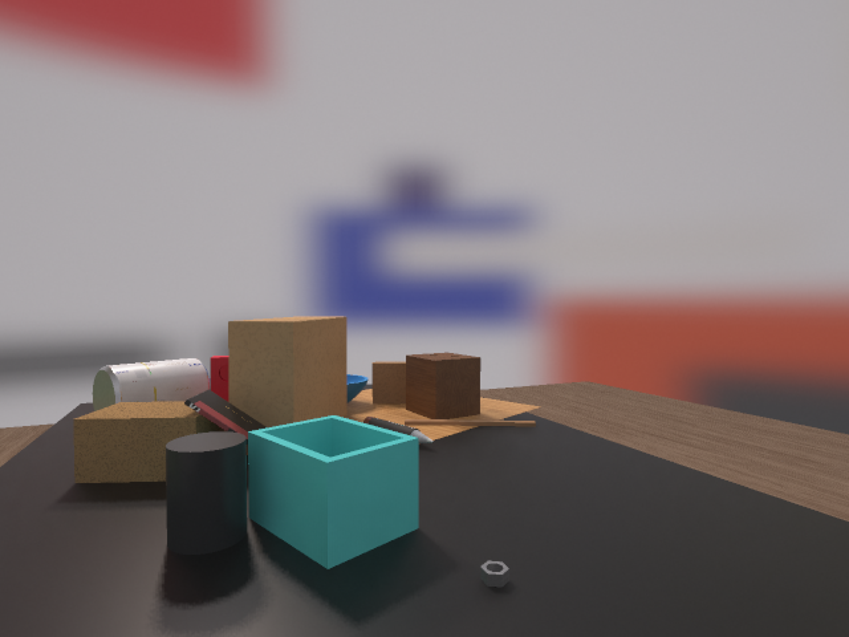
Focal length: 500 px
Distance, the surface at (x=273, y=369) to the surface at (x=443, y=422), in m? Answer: 0.217 m
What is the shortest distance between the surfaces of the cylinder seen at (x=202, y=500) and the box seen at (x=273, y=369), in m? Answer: 0.142 m
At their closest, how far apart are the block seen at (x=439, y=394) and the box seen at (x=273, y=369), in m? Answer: 0.080 m
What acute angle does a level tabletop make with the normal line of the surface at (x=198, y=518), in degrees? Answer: 0 deg
